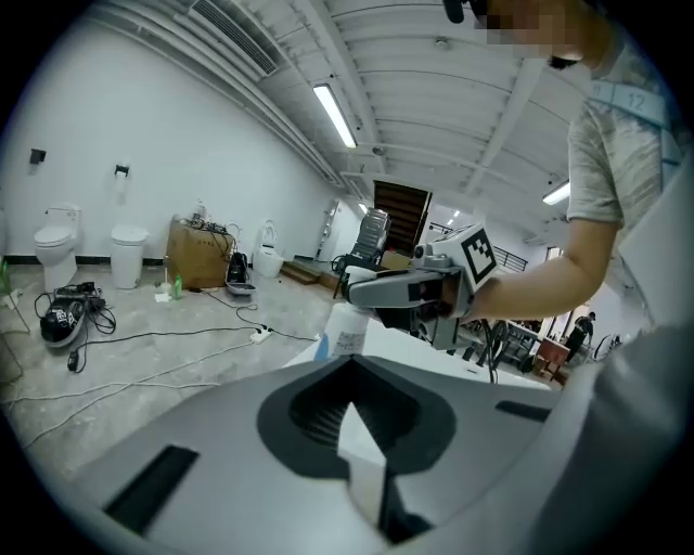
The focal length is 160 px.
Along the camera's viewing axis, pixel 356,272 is 0.179 m out.
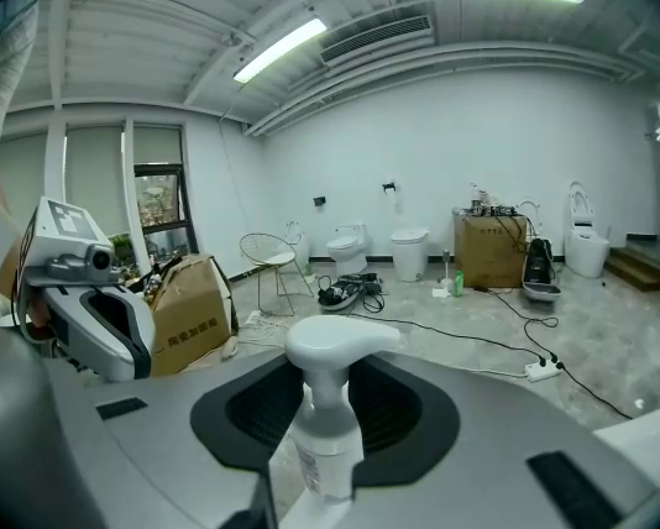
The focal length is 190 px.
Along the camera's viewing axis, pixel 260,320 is 1.516 m out.
